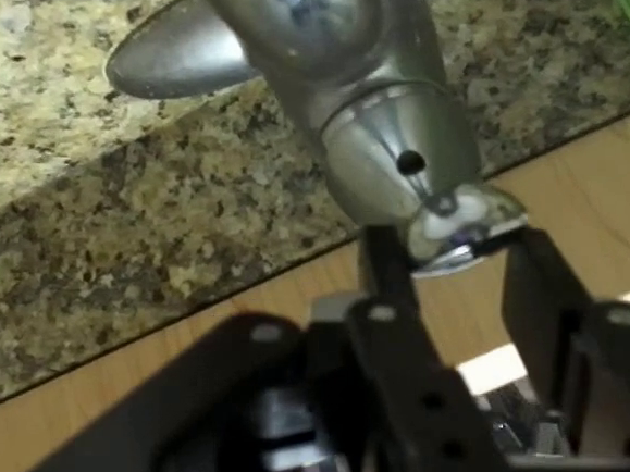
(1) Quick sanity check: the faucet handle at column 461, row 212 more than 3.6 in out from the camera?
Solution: Yes
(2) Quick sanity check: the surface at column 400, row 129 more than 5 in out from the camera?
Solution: Yes
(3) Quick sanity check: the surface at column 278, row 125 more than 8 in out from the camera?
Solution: Yes
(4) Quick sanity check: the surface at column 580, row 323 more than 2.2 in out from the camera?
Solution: Yes
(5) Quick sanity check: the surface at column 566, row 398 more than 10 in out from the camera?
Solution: No
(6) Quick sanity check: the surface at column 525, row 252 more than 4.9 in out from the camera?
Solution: Yes
